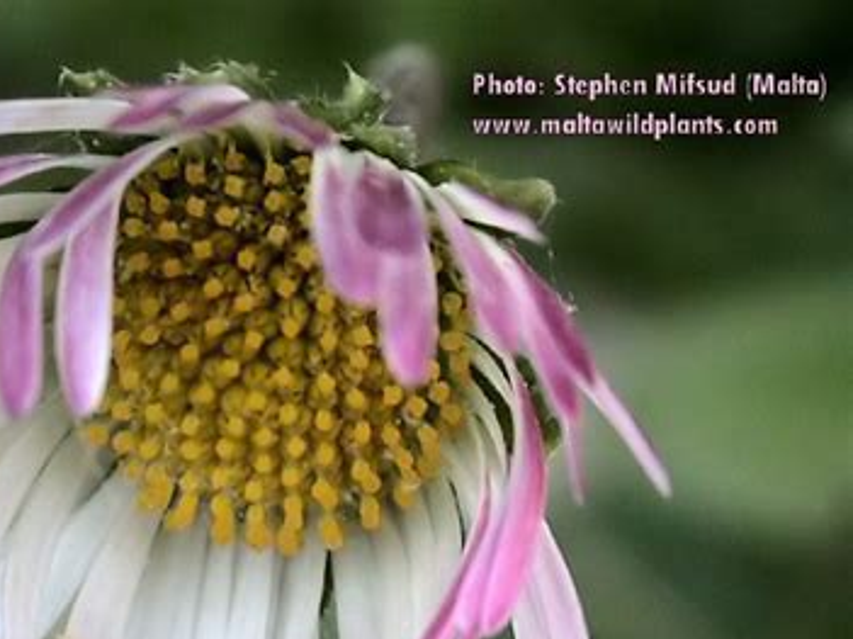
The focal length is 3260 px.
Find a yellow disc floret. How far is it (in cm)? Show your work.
Position in the image: (258, 363)
Edge pixels: (151, 168), (356, 528)
Size in pixels = √((356 − 151)² + (528 − 168)²) = 414 px
Actual size ≈ 1.0 cm
Distance from the camera = focal length × actual size / size in pixels = 3260 × 1.0 / 414 = 7.9 cm
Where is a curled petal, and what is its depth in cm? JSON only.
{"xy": [516, 518], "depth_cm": 7.3}
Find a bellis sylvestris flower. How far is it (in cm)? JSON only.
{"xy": [205, 448], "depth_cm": 8.4}
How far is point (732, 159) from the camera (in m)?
0.109
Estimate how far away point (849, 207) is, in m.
0.106
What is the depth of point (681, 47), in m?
0.107
